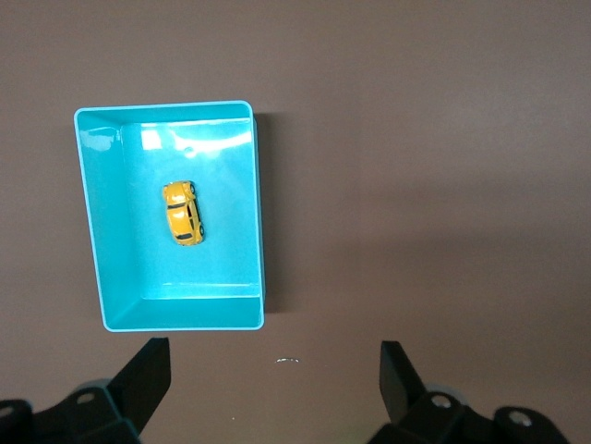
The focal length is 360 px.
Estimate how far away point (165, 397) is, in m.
0.661
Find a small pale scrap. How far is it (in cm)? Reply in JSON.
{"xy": [288, 359], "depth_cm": 64.0}
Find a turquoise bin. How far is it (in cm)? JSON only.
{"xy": [108, 277], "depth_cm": 53.8}
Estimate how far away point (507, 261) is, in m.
0.598
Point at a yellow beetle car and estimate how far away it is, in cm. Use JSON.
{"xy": [183, 213], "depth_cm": 56.6}
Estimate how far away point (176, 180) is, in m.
0.589
